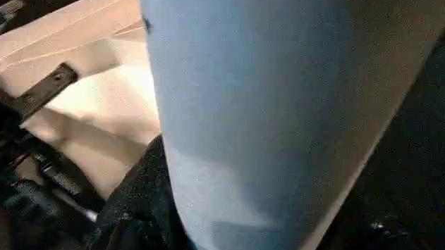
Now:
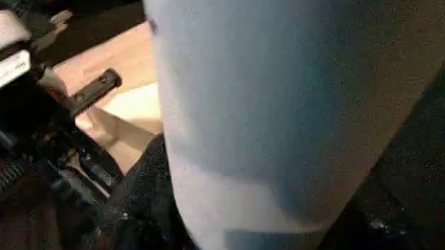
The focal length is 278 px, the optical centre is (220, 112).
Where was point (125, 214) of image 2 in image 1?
on the gripper
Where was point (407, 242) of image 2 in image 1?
on the gripper
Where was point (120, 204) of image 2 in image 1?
on the gripper
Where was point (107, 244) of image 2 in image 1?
on the gripper
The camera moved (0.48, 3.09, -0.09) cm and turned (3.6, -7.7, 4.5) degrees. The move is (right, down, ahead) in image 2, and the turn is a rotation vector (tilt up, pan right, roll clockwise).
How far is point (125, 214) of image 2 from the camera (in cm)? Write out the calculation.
In image 1: it moves with the camera, so can't triangulate
Depth by eye ≈ 6.6 cm
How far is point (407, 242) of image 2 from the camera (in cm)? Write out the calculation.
In image 1: it moves with the camera, so can't triangulate
Depth by eye ≈ 6.3 cm
